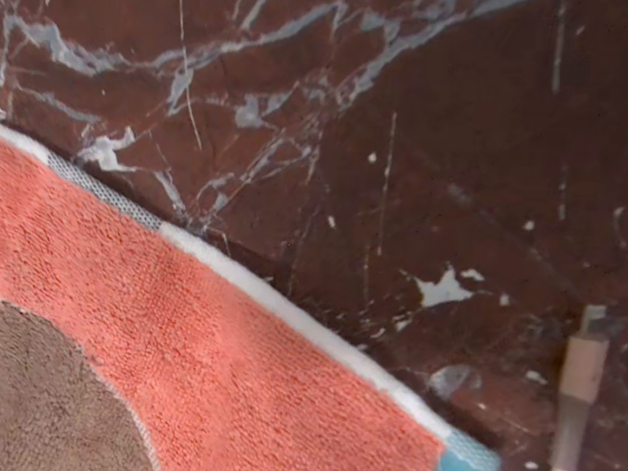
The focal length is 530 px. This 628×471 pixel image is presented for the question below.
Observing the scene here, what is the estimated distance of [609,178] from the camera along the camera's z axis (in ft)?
0.500

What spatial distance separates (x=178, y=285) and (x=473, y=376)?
8.5cm

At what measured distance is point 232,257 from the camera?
0.161 meters

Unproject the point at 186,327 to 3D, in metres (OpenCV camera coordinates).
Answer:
(-0.040, 0.027, 0.160)

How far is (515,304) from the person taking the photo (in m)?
0.154

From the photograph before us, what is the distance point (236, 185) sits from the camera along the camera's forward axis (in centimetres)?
16.0

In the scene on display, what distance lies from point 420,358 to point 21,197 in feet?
0.440

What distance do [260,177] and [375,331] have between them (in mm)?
52

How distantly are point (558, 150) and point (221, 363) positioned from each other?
0.100 metres

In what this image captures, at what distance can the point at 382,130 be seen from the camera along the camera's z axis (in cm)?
15.6

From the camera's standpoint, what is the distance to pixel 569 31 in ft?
0.501

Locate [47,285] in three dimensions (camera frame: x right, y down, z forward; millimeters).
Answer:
(-91, 15, 164)

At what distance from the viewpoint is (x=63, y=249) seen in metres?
0.164

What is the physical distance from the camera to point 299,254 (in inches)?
6.27

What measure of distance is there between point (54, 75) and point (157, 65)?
1.46 inches

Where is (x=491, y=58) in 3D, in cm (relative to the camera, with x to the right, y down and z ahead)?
(4.0, -4.0, 15.4)

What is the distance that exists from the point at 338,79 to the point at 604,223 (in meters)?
0.072

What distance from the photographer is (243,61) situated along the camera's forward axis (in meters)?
0.159
